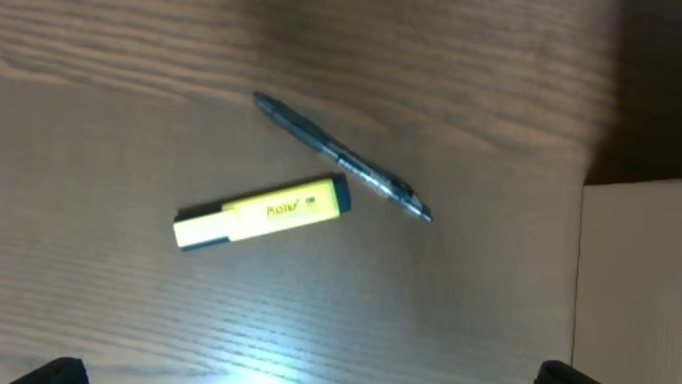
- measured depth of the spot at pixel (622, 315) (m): 0.292
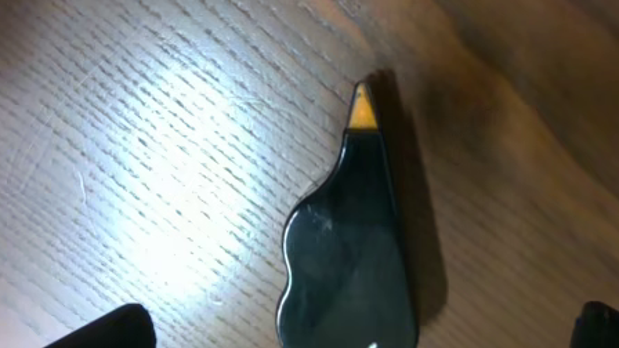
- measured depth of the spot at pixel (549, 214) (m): 0.131
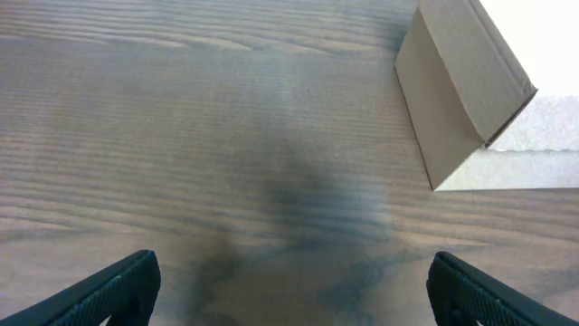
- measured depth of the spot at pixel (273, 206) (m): 0.201
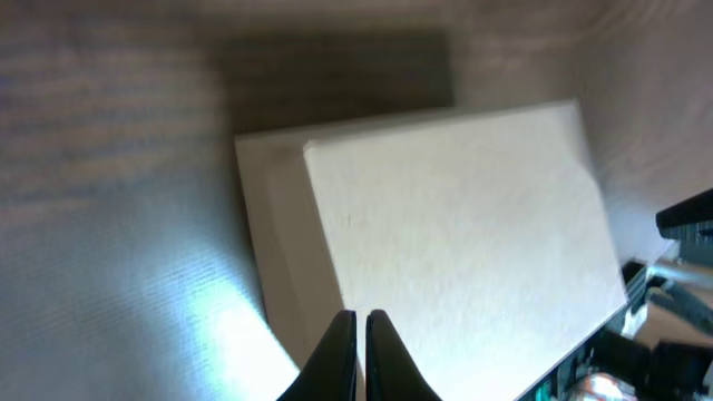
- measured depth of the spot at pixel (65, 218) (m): 0.175
